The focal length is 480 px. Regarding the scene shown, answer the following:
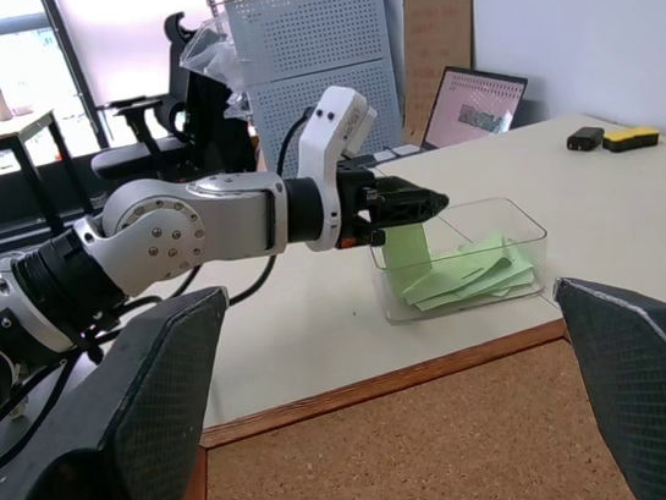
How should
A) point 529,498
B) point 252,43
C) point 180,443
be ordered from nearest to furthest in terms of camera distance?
point 180,443, point 529,498, point 252,43

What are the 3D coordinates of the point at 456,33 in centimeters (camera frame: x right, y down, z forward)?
(28.7, -50.2, 110.2)

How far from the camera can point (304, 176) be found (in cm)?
36.2

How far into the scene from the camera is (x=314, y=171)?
13.81 inches

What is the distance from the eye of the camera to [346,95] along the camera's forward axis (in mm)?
335

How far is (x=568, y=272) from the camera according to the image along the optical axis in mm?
430

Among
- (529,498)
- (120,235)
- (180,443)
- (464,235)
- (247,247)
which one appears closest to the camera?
(180,443)

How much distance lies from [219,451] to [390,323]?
0.566ft

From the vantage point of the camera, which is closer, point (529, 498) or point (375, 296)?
point (529, 498)

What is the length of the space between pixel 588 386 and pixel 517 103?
3.055 feet

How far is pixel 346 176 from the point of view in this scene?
0.359 meters

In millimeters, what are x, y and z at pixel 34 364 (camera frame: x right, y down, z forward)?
(-183, 70, 298)

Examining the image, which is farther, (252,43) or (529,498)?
(252,43)

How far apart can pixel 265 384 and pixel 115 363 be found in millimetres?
309

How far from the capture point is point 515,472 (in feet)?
0.839

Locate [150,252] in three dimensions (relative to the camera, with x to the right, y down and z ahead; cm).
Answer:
(-11.3, 0.2, 30.2)

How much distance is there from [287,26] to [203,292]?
136.6 cm

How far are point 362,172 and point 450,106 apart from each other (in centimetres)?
82.0

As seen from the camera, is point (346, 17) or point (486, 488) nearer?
point (486, 488)

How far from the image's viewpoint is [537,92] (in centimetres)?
92.2

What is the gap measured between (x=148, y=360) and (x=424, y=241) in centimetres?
36.4

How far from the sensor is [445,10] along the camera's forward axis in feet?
3.650

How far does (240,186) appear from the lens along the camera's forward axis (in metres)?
0.331
